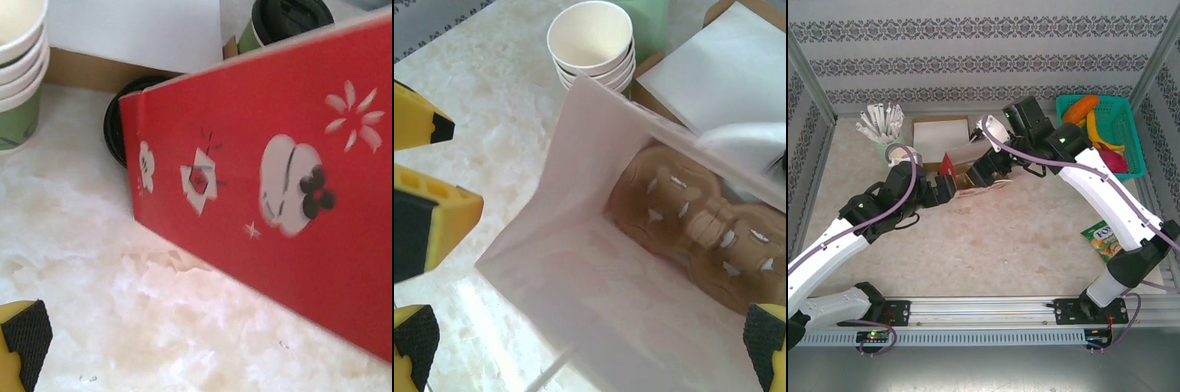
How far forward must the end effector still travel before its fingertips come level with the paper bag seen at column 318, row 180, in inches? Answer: About 2.4 in.
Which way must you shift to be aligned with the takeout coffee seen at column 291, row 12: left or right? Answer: Right.
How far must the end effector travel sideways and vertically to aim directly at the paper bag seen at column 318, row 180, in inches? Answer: Right by 1.5 in, up by 0.6 in.
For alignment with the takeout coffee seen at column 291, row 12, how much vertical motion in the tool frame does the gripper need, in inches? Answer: Up by 3.0 in.
